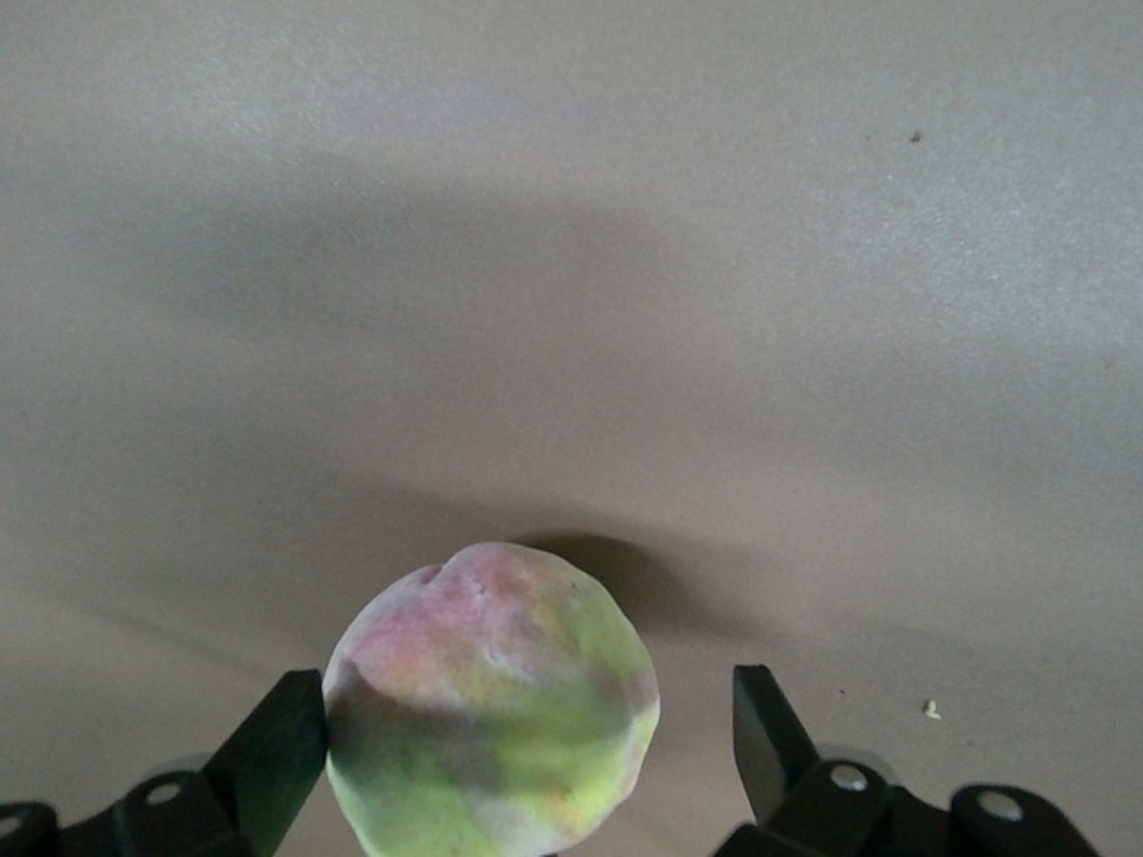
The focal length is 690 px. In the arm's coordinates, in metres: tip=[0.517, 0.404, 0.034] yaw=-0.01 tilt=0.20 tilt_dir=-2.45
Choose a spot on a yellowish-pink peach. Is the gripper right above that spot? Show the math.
Yellowish-pink peach: at (492, 704)
Where the gripper would land: (530, 682)
Gap right in the picture: about 0.000 m
Gap up in the picture: about 0.015 m (measured in the arm's xy plane; from this camera angle, the point appears below the landing spot)
Picture right, in the arm's axes = (cos(yaw), sin(yaw)) = (cos(-0.01), sin(-0.01)) = (1.000, -0.010)
Picture up, in the arm's axes = (-sin(yaw), cos(yaw)) = (0.010, 1.000)
Move = gap right * picture right + gap up * picture up = 0.000 * (1.000, -0.010) + 0.015 * (0.010, 1.000) = (0.000, 0.015) m
New position = tip + move = (0.517, 0.404) + (0.000, 0.015) = (0.517, 0.419) m
Length of the move = sqrt(0.000^2 + 0.015^2) = 0.015 m
Lined up (within 0.02 m)? 0.015 < 0.02, so yes
